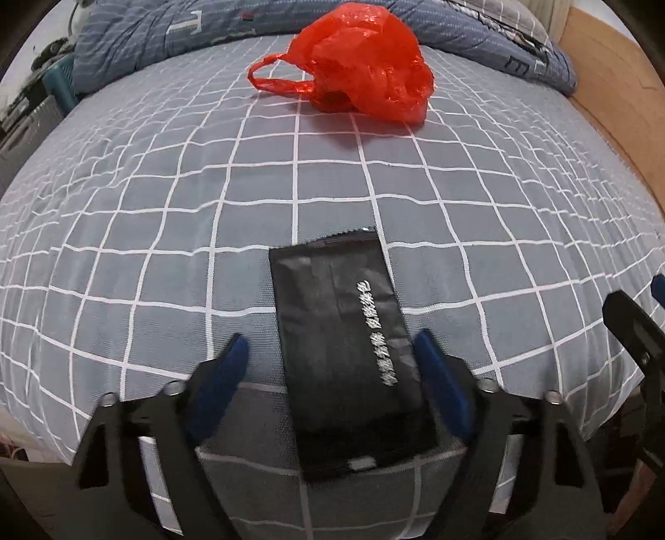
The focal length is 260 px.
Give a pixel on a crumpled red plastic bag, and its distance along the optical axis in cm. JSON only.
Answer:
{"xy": [358, 71], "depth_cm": 12.7}

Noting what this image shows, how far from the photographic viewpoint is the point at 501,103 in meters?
0.30

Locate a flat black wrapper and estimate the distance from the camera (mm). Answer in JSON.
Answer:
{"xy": [333, 299], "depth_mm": 115}

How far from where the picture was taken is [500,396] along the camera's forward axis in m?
0.06

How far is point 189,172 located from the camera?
167mm

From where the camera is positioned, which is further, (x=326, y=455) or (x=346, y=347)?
(x=346, y=347)

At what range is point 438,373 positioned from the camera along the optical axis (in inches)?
3.24

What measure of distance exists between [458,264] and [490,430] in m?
0.10

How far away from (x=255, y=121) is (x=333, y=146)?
0.278 ft

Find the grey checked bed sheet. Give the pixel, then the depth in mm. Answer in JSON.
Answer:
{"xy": [166, 208], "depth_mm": 150}

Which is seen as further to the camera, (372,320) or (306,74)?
(306,74)

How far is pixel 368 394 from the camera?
0.306ft

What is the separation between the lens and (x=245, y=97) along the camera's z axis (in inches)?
9.22

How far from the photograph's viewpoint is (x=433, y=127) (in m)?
0.20

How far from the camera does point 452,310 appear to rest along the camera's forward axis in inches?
4.56

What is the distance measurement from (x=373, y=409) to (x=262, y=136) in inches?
8.14

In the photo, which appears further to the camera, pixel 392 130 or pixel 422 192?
pixel 392 130

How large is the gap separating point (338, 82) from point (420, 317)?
0.558 feet

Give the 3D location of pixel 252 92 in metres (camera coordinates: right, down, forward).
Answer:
(-0.093, -0.218, 0.242)

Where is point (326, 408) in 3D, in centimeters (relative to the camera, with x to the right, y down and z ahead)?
(-0.1, 5.3, 9.0)
